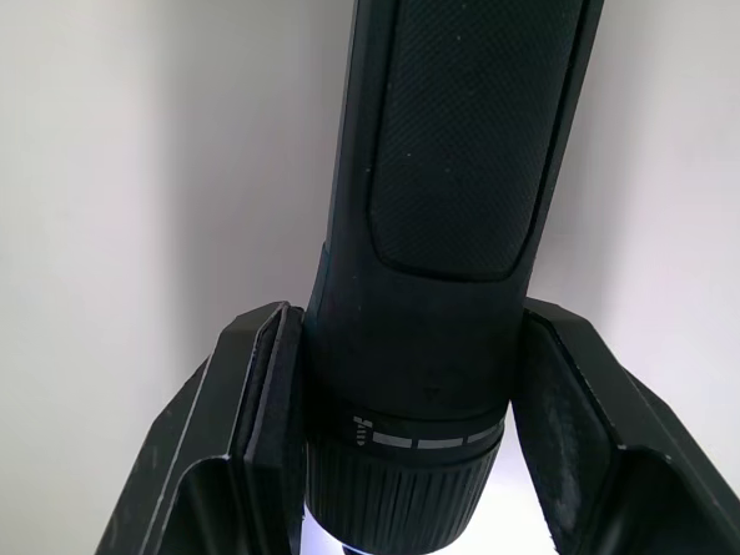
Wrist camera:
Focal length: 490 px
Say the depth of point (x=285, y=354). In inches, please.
2.9 inches

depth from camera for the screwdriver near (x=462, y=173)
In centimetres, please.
6.6 centimetres

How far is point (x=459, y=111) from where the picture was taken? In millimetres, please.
64 millimetres

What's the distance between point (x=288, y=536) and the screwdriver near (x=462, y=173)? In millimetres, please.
53 millimetres

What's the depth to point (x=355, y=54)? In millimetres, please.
67 millimetres

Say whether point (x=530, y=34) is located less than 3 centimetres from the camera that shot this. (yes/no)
No

